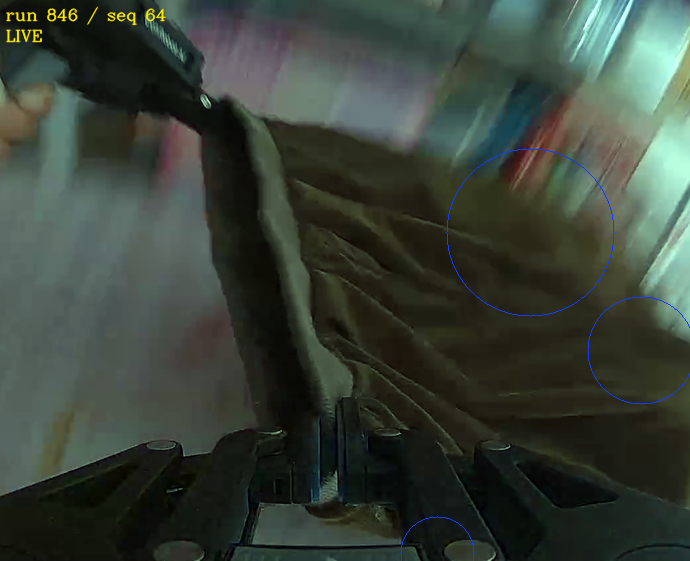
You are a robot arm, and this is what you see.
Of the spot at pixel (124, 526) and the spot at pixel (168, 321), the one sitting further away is the spot at pixel (168, 321).
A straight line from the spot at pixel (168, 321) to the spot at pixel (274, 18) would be 0.388 m long.
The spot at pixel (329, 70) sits 0.590 m from the camera.
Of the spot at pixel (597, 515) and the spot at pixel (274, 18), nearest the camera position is the spot at pixel (597, 515).
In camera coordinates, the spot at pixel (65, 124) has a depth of 0.523 m.
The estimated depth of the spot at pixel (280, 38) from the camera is 0.564 m.
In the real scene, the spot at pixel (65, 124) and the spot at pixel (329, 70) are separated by 0.341 m, point to point.
